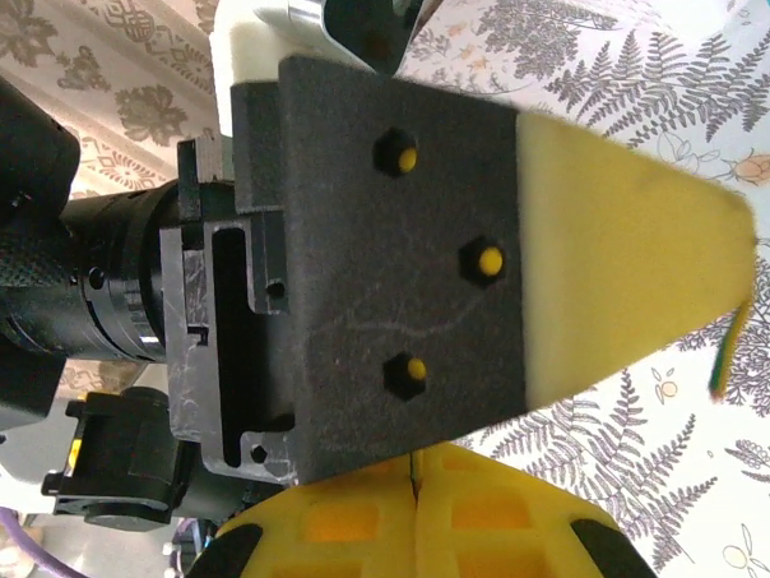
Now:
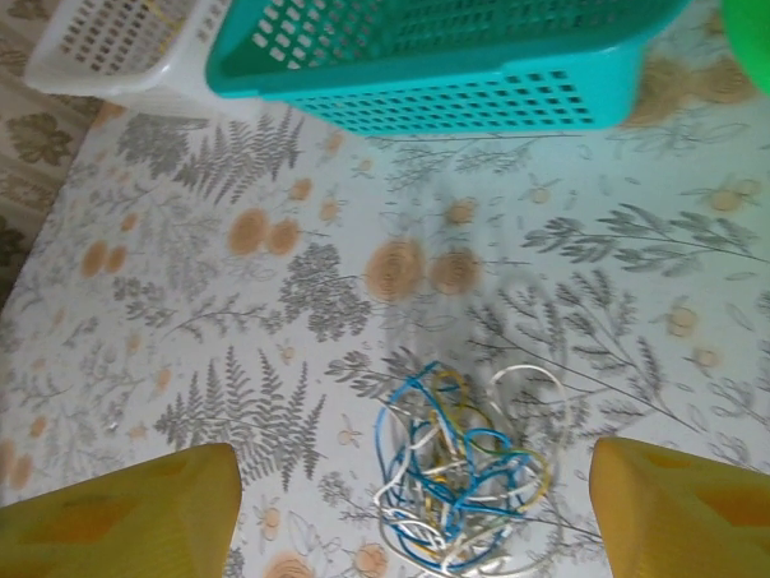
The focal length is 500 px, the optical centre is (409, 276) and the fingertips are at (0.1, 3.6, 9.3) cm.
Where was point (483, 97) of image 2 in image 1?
out of view
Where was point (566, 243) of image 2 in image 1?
out of view
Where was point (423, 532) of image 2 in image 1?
out of view
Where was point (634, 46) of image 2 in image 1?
out of view
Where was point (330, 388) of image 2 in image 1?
[728, 474]
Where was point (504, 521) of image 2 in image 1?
out of view
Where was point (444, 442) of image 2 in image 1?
out of view
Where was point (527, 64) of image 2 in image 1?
out of view
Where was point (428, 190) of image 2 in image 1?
out of view
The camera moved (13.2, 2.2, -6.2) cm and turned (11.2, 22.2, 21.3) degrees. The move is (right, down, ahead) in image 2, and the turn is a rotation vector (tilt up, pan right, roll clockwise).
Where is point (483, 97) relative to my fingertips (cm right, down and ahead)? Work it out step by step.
In image 1: out of view, so can't triangulate
Depth by eye ≈ 24.9 cm
Right of the camera = (x - centre x) · depth / focal length = (483 - 409) · 24.9 / 500 = 3.7 cm
Down from the camera = (y - centre y) · depth / focal length = (97 - 276) · 24.9 / 500 = -8.9 cm
Offset = (right, down, depth) - fingertips = (3.7, -8.9, 24.9) - (0.1, 3.6, 9.3) = (3.6, -12.5, 15.6) cm
Between the fingers? no
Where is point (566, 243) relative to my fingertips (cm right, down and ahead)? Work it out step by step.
In image 1: out of view, so can't triangulate
Depth by eye ≈ 26.3 cm
Right of the camera = (x - centre x) · depth / focal length = (566 - 409) · 26.3 / 500 = 8.3 cm
Down from the camera = (y - centre y) · depth / focal length = (243 - 276) · 26.3 / 500 = -1.7 cm
Offset = (right, down, depth) - fingertips = (8.3, -1.7, 26.3) - (0.1, 3.6, 9.3) = (8.2, -5.3, 17.0) cm
Between the fingers? no
